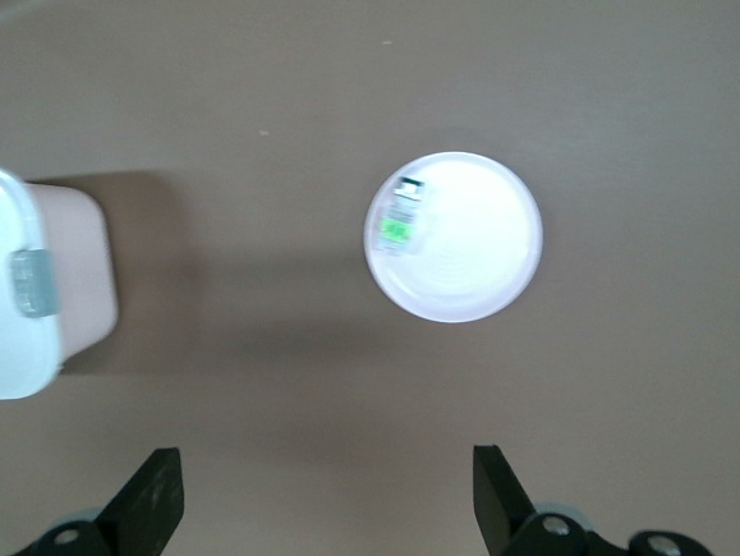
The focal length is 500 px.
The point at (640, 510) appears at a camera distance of 566 mm.
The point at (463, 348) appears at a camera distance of 569 mm.
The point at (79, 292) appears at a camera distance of 537 mm.
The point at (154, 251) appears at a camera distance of 609 mm.
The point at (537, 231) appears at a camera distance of 524 mm.
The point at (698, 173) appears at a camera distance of 503 mm.
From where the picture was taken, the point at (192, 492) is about 656 mm away.
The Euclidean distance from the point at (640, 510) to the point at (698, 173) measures 378 mm.
